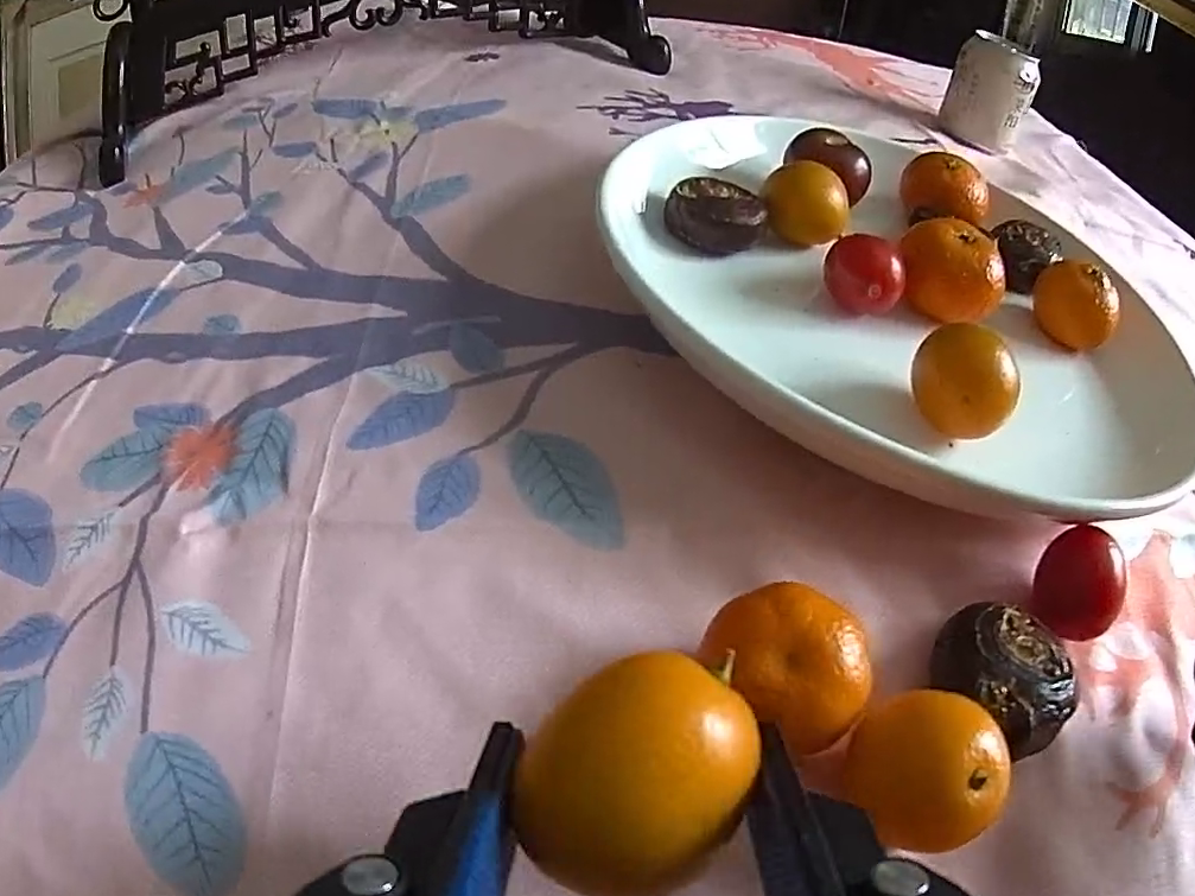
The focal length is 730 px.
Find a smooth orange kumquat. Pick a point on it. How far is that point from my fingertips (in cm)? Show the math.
Where the fingertips would meet: at (630, 744), depth: about 13.1 cm
Smooth orange kumquat: at (639, 775), depth: about 9.5 cm
Forward = object depth - fingertip depth = 9.5 - 13.1 = -3.6 cm
Right of the fingertips: about 0.1 cm
Down from the fingertips: about -0.5 cm
Distance = sqrt(forward^2 + right^2 + down^2) = sqrt((-3.6)^2 + 0.1^2 + (-0.5)^2) = 3.6 cm
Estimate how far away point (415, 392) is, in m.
0.213
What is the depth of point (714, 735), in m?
0.101
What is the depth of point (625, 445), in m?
0.210
